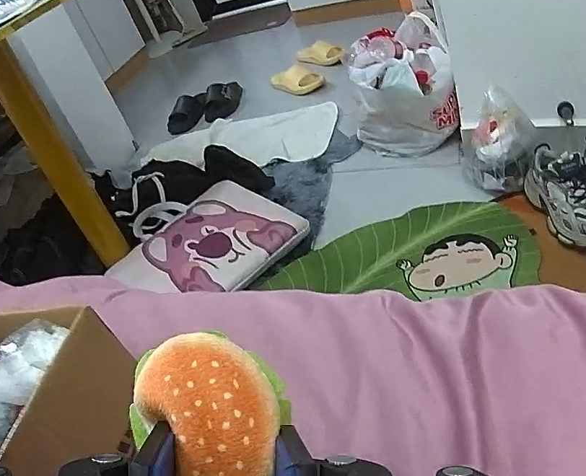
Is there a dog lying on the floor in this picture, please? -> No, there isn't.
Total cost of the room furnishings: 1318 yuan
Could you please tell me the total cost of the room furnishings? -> The total cost of the room furnishings is 1318 yuan.
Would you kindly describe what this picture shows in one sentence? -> A burger-shaped plush sits at the gripper over a pink fabric surface, with a box to the left and slippers, bags, shoes and a leaf-shaped mat on the floor beyond.
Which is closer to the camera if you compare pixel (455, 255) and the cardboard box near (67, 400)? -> The cardboard box near (67, 400) is nearer the lens.
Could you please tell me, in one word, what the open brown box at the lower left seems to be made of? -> Cardboard
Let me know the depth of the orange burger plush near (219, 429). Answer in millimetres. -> About 117 millimeters.
